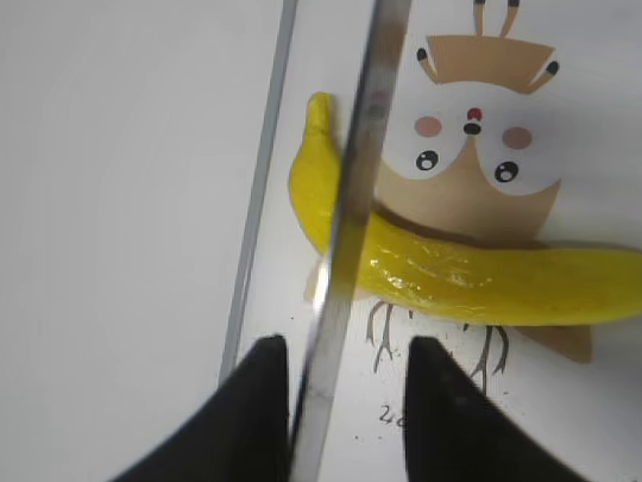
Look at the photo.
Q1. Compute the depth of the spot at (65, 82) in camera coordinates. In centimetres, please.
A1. 35.7 cm

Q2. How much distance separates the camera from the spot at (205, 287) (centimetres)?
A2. 32.9 cm

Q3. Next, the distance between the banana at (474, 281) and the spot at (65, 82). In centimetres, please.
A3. 26.9 cm

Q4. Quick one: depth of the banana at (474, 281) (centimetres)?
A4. 25.2 cm

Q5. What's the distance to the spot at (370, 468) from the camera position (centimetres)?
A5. 30.0 cm

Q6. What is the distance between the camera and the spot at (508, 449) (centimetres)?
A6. 7.9 cm

